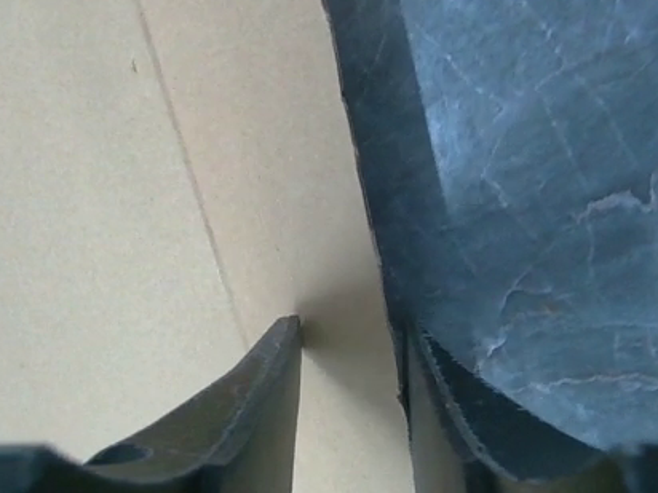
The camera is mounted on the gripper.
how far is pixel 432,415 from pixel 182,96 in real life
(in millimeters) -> 102 millimeters
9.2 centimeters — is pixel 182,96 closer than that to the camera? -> no
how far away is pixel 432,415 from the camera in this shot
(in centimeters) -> 8.9 centimeters
